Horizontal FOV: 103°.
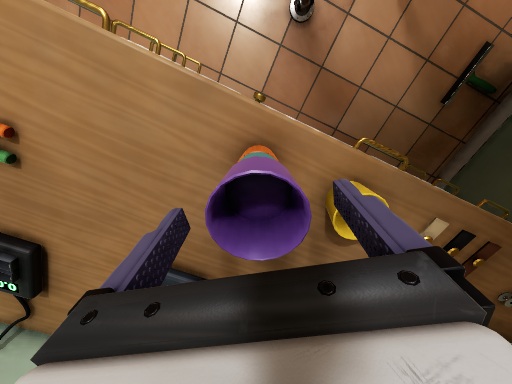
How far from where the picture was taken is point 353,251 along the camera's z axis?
0.315 m

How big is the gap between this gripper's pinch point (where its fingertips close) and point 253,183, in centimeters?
2.4

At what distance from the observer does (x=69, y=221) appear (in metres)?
0.302

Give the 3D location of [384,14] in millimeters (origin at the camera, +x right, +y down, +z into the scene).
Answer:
(512, -708, 814)

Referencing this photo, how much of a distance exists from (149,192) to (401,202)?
0.343m

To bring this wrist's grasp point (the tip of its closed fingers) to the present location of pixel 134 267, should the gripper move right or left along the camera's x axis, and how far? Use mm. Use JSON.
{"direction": "left", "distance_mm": 61}

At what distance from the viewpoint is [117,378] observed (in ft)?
0.146

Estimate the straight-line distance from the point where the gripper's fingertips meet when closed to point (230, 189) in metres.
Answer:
0.032

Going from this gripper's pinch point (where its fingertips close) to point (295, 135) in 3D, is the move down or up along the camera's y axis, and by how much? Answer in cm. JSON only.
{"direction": "up", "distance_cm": 7.8}

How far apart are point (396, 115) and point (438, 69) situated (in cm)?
22.7

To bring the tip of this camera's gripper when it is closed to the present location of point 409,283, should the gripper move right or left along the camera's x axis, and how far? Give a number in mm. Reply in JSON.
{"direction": "right", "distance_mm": 37}

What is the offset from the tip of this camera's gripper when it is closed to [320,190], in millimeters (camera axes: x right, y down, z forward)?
(85, -12, 120)

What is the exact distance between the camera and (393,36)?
0.843 meters

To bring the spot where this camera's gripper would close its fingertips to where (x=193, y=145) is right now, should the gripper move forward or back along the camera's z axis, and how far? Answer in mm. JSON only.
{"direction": "forward", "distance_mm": 98}

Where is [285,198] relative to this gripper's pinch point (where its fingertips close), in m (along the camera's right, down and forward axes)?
(0.024, -0.005, 0.022)

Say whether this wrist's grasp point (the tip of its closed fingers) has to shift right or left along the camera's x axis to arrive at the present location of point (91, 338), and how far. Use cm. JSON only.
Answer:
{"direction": "left", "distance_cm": 4.6}

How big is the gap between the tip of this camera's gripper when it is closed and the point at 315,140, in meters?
0.136

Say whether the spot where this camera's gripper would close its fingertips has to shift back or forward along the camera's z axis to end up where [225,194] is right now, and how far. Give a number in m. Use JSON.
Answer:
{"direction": "forward", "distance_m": 0.021}

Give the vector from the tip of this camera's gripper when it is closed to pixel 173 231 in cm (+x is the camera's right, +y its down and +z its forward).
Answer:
(-5.6, 1.6, -1.7)

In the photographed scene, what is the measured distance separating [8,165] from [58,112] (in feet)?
0.373
